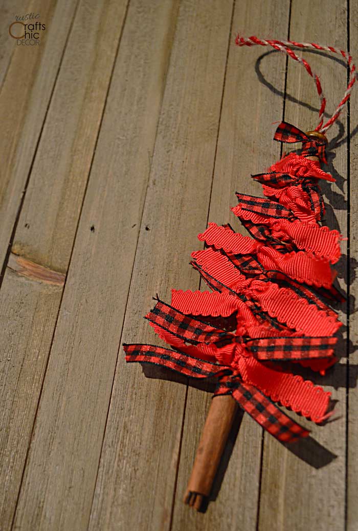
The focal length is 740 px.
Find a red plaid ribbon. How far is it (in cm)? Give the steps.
Position in the image: (224, 386)
Edge pixels: (123, 345), (308, 433)
Size in pixels = √((308 − 123)² + (433 − 345)²) = 205 px
Real size ≈ 7.6 cm
Depth = focal length × real size / size in pixels = 740 × 7.6 / 205 = 27.4 cm
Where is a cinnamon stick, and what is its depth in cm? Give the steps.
Position in the image: (210, 450)
Edge pixels: (192, 506), (228, 394)
Size in pixels = √((228 − 192)² + (506 − 394)²) = 118 px
Real size ≈ 4.3 cm
Depth = focal length × real size / size in pixels = 740 × 4.3 / 118 = 27.0 cm
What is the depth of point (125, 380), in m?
0.29
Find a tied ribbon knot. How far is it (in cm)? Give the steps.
Position in the image: (237, 358)
Edge pixels: (149, 312), (327, 406)
Size in pixels = √((327 − 149)² + (406 − 312)²) = 201 px
Real size ≈ 7.5 cm
Depth = focal length × real size / size in pixels = 740 × 7.5 / 201 = 27.6 cm
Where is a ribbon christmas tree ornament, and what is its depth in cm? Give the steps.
Position in the image: (261, 297)
Edge pixels: (200, 507), (324, 49)
Size in pixels = √((324 − 200)² + (507 − 49)²) = 474 px
Real size ≈ 18.3 cm
Depth = focal length × real size / size in pixels = 740 × 18.3 / 474 = 28.6 cm
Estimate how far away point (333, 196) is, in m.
0.31
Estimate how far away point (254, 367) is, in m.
0.27
